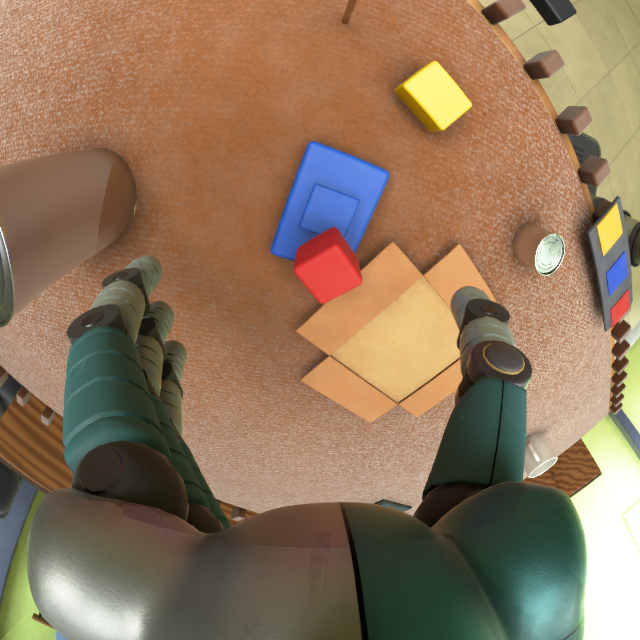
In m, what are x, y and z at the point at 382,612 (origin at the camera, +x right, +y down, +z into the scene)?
(0.007, 0.033, 0.020)

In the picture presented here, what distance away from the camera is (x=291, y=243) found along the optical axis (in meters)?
0.300

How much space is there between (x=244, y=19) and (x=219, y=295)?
0.324 m

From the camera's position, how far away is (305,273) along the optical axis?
0.263 m

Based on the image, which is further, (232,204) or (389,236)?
(389,236)

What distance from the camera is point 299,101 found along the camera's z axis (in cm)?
23.0

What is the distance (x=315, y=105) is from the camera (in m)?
0.233

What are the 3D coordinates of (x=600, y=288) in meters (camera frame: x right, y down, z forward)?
(0.466, -0.052, 0.320)

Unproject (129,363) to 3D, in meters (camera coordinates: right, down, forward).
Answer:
(-0.065, 0.015, 0.083)

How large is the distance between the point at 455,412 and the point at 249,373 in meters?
0.343

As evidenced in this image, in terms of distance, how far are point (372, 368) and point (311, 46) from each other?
409 millimetres

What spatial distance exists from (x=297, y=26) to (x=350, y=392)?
1.556 feet

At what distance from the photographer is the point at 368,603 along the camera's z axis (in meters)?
0.022

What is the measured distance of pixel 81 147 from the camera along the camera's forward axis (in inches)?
8.63

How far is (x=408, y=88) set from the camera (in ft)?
0.648

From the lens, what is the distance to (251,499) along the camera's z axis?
25.99 inches

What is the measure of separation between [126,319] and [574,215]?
1.716ft

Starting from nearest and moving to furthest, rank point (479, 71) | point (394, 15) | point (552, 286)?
point (394, 15) → point (479, 71) → point (552, 286)

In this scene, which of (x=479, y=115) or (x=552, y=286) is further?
(x=552, y=286)

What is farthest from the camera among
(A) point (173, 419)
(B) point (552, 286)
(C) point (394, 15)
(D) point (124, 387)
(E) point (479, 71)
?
(B) point (552, 286)

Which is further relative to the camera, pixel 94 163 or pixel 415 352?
pixel 415 352

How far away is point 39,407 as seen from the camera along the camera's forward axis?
73.4cm

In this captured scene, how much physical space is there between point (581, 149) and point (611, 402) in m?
0.907
